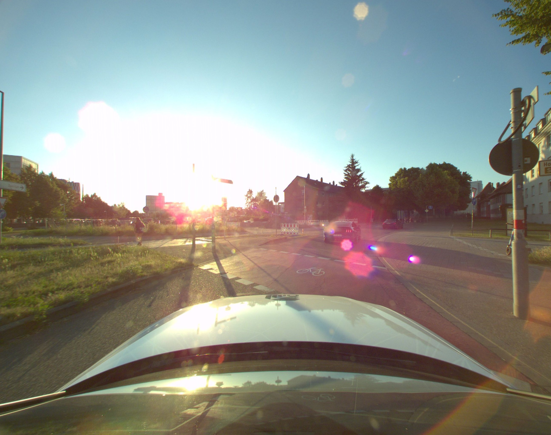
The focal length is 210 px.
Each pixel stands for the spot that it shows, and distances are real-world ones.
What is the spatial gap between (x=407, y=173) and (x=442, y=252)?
69924 millimetres

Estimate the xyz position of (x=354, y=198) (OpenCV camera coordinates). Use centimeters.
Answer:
(2057, -487, 5610)

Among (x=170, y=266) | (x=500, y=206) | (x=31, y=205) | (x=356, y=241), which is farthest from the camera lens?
(x=500, y=206)

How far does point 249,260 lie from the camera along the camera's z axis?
24.8 ft

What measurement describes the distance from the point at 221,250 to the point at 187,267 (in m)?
3.58

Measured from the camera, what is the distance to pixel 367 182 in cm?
5568

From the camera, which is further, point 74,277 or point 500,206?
point 500,206

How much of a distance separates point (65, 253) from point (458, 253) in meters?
15.2

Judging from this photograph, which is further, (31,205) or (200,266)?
(31,205)

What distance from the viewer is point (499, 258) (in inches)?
289

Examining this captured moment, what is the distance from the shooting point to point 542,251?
7.19 meters

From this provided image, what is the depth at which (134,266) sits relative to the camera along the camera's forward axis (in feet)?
17.1

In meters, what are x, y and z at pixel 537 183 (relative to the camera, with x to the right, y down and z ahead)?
(36.77, -4.66, 29.34)

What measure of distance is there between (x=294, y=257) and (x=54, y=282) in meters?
6.49

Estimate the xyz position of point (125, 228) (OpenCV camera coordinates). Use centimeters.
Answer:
(-1825, 147, 2453)

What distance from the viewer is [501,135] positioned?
330 centimetres

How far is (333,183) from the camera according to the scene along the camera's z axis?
72.6m

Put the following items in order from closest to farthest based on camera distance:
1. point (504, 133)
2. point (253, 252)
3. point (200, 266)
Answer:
1. point (504, 133)
2. point (200, 266)
3. point (253, 252)

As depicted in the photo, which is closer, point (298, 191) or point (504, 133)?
point (504, 133)

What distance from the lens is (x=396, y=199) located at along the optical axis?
58.4 metres

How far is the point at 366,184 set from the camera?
5384 cm

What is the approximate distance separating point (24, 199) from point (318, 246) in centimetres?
5504

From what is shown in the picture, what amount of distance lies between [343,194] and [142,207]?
50.8 metres
